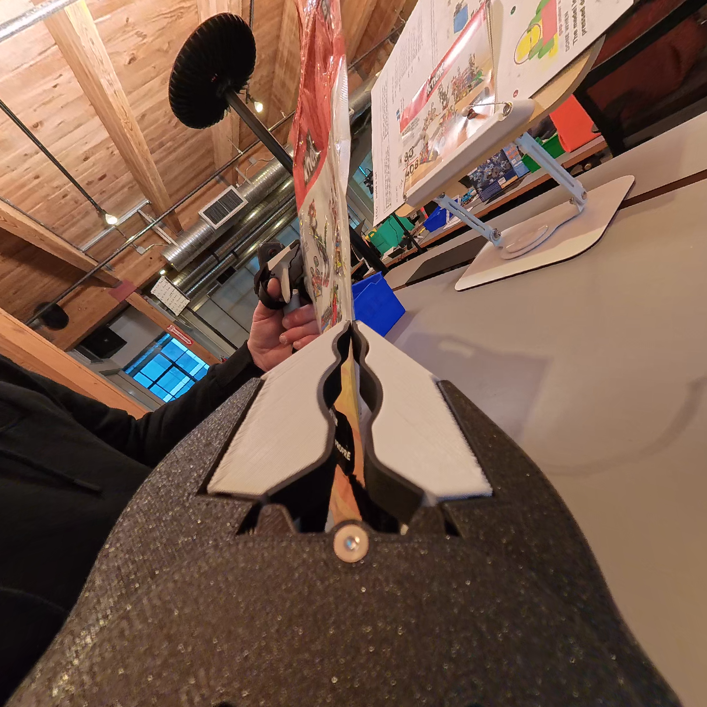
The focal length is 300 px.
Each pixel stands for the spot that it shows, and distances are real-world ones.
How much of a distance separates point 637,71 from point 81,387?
1.741m

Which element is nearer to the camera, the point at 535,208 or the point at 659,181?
the point at 659,181

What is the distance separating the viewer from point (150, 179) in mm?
3269

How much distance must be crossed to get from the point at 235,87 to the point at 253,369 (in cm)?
138.2

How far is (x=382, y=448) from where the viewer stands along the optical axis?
0.240 ft

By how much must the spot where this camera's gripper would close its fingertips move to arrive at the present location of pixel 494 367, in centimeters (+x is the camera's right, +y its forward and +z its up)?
(15.0, 16.3, -3.0)

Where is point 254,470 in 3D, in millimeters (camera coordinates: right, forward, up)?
(-22, 67, -27)

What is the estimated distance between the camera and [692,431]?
0.534 ft

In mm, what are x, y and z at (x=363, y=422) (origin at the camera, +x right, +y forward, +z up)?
(14, 398, -92)

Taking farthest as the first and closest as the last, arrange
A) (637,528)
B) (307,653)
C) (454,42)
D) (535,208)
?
(535,208)
(454,42)
(637,528)
(307,653)

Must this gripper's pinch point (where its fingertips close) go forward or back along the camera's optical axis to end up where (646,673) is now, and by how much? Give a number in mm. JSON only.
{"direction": "back", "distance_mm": 111}

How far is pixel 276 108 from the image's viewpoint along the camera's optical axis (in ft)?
15.797

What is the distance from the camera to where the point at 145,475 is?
333 mm

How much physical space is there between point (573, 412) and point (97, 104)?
12.596 feet

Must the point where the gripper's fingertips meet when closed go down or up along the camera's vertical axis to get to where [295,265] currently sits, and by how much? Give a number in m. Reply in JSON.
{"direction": "up", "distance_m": 0.094}

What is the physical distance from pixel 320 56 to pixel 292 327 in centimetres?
27.4

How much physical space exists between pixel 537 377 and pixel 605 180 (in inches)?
14.75

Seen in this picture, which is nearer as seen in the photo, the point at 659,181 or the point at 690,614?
the point at 690,614

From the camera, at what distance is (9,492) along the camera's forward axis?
233 mm

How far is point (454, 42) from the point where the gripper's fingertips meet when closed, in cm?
47.2

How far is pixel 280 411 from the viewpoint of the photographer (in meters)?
0.083

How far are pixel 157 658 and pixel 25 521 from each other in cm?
30.2

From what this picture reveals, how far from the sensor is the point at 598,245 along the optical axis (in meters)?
0.336

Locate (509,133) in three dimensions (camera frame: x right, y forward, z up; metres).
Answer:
(0.170, 0.324, 0.240)

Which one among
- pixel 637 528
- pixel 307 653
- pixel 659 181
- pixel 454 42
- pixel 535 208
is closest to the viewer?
pixel 307 653

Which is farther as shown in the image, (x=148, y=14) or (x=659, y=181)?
(x=148, y=14)

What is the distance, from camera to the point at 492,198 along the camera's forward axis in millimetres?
1952
